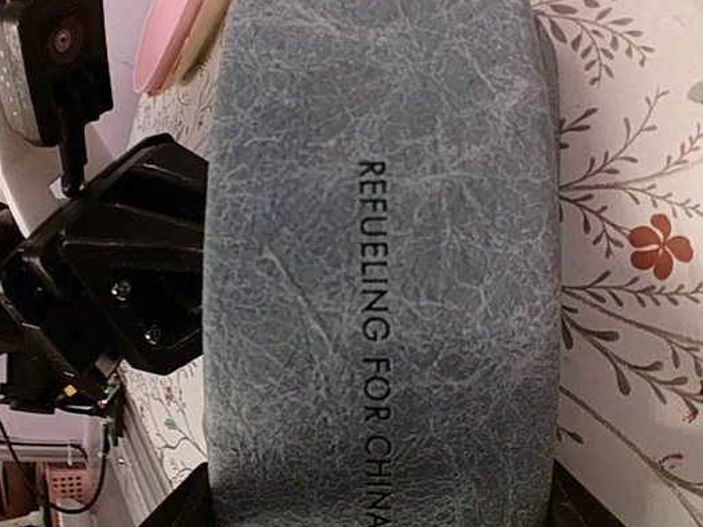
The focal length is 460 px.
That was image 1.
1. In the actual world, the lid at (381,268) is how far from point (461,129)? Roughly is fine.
About 3 cm
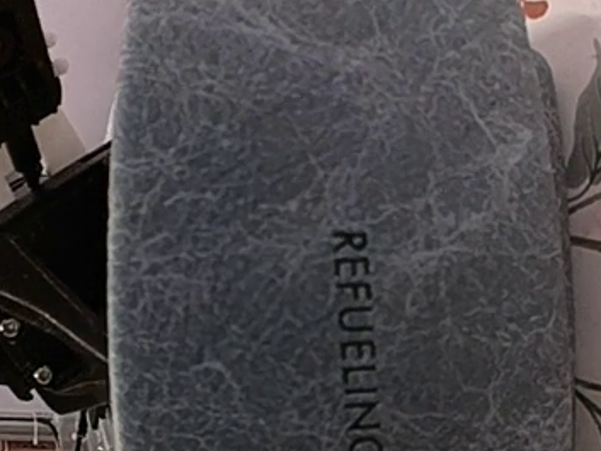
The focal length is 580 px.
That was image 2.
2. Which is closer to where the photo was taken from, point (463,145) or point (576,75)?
Point (463,145)
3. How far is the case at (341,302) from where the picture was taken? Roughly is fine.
About 8 cm
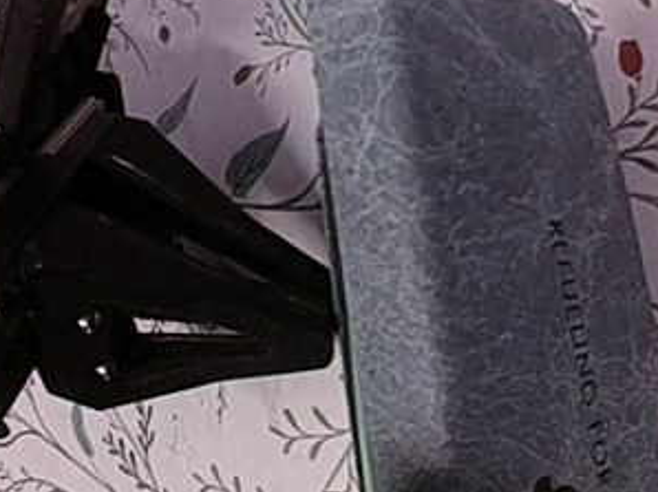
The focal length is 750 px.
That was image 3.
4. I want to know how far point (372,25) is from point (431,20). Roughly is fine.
About 1 cm
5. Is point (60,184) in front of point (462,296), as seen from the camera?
No
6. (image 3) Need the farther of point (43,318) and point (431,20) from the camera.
Point (43,318)
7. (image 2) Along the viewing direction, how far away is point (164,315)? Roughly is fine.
About 7 cm
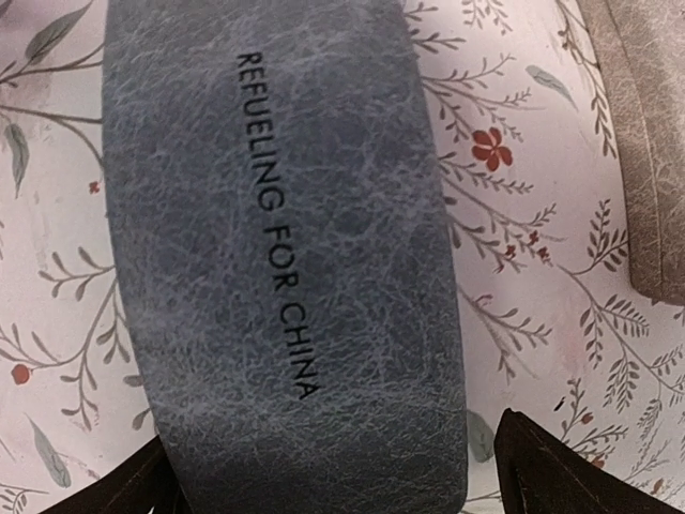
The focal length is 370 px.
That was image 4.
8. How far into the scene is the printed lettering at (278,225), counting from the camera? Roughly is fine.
About 6 cm
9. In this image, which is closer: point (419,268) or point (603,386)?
Point (419,268)
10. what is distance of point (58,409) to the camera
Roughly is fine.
About 9 cm
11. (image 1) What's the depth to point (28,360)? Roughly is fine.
About 42 cm
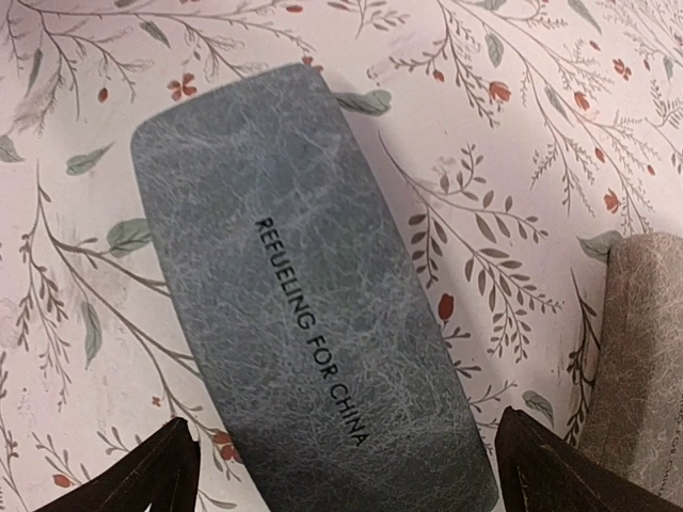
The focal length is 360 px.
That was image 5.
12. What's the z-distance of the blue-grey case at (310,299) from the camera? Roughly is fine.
About 9 cm
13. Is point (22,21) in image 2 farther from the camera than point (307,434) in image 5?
Yes
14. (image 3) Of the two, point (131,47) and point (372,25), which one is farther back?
Point (131,47)
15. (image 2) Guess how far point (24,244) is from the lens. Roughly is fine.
About 17 cm
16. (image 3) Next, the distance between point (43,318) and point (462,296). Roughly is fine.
About 13 cm
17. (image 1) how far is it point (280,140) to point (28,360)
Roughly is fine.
About 50 cm
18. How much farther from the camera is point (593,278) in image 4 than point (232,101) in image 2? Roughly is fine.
3 cm
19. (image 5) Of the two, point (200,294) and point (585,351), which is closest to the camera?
Point (200,294)
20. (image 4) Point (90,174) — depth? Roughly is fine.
About 9 cm
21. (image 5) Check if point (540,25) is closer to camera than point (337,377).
No
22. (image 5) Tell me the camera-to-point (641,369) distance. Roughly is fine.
About 10 cm
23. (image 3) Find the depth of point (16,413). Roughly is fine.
About 32 cm
